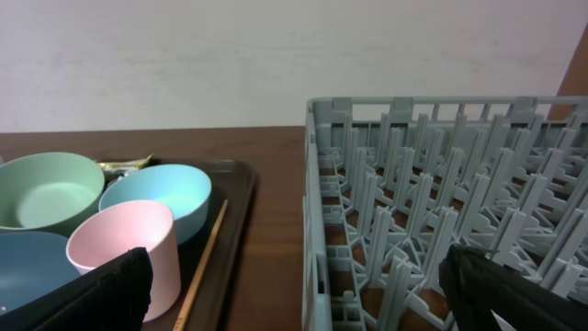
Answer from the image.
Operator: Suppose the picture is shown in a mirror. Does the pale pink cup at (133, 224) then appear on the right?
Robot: Yes.
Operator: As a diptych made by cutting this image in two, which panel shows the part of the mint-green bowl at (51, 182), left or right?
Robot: Left.
